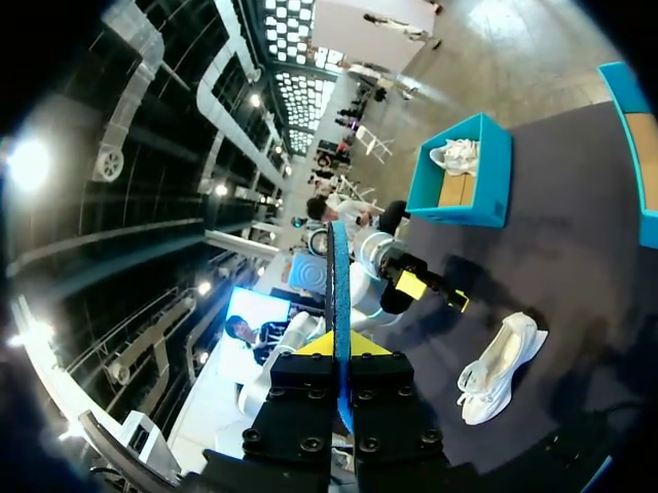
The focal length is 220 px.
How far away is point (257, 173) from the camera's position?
6953 millimetres

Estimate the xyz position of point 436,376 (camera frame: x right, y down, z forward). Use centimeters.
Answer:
(29.4, 39.2, 55.9)

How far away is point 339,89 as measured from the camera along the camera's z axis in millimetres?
5758

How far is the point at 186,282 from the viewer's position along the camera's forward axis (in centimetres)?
518.8

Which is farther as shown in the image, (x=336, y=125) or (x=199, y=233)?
(x=336, y=125)

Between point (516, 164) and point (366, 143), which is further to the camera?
point (366, 143)

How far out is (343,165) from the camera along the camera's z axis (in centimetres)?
679.0

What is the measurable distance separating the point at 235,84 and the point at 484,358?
7.48 metres

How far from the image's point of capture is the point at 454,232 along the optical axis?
0.68m

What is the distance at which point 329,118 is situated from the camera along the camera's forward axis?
6399mm

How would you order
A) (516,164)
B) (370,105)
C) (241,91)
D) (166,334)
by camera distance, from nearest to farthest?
(516,164)
(166,334)
(241,91)
(370,105)

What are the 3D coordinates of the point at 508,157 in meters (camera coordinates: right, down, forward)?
(0.476, -0.274, 0.445)

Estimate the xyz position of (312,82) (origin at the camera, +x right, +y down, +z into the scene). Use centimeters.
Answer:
(-107.7, -581.2, 566.2)

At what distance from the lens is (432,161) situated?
30.71 inches

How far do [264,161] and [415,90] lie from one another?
5644 millimetres

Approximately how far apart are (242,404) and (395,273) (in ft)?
1.59

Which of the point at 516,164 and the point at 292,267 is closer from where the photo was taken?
the point at 516,164

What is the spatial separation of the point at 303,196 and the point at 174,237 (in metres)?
4.33

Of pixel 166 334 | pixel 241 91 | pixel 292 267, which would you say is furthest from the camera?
pixel 241 91

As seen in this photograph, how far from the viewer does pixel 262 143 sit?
22.448 ft

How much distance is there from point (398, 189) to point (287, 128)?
19.211 ft

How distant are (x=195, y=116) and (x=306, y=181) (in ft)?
13.79

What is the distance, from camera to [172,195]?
4.13 meters
